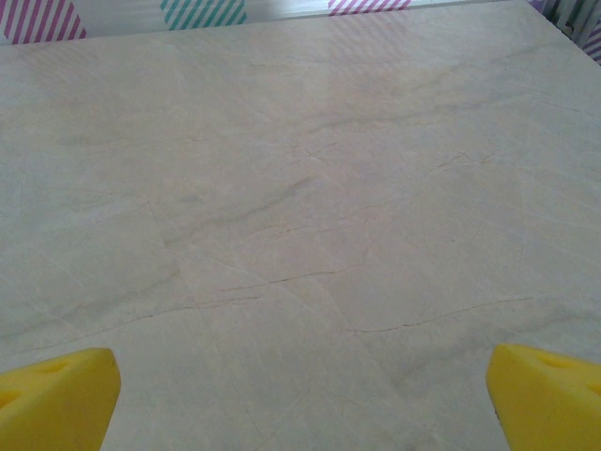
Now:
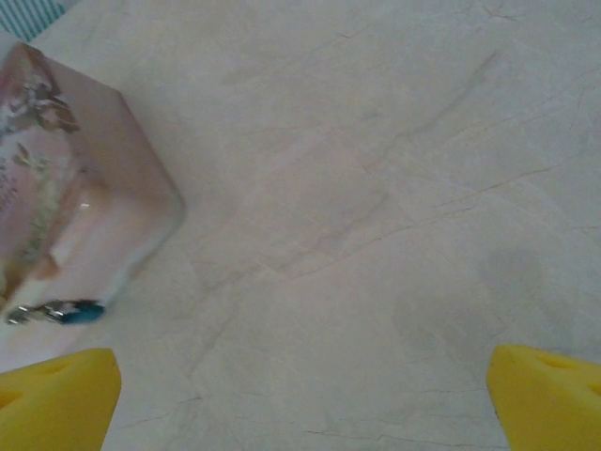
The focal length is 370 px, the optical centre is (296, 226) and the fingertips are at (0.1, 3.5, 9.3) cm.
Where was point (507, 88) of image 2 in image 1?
[312, 204]
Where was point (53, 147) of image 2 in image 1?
out of view
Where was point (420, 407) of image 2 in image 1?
out of view
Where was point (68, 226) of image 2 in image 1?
out of view
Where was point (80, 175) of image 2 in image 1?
out of view
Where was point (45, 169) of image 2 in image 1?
out of view
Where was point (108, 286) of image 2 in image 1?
out of view
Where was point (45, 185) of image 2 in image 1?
out of view
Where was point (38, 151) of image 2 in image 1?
out of view
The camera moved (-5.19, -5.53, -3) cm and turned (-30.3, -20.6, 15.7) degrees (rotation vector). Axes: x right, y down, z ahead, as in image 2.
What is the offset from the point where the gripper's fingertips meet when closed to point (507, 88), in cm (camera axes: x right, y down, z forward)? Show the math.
Same point in image 1: (312, 204)
Lens distortion: small
With the camera's turn undone = (312, 204) rotated by (30.3, 20.6, -15.7) degrees = (432, -62)
Parallax in y = -62 - 88 = -150 px
Pixels from centre = -62 - 226 = -288 px
Depth = (focal length × move down - pixels from centre × move ahead) / parallax = (370 × (-5.53) - (-288) × (-3)) / (-150) = (-2046.1 - 864) / (-150) = -2910.1 / (-150) = 19.4 cm
Right of the camera ≈ 11.2 cm
Down from the camera ≈ -7.3 cm
From the fingertips = (right, down, depth) - fingertips = (11.2, -7.3, 19.4) - (0.1, 3.5, 9.3) = (11.1, -10.8, 10.1) cm
Between the fingers? no
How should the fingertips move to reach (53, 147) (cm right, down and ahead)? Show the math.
Same point in image 1: out of view, so can't triangulate
Depth ≈ 24.6 cm
Right of the camera ≈ -16.4 cm
Down from the camera ≈ -5.3 cm
From the fingertips = (right, down, depth) - fingertips = (-16.4, -5.3, 24.6) - (0.1, 3.5, 9.3) = (-16.5, -8.8, 15.3) cm
Between the fingers? no
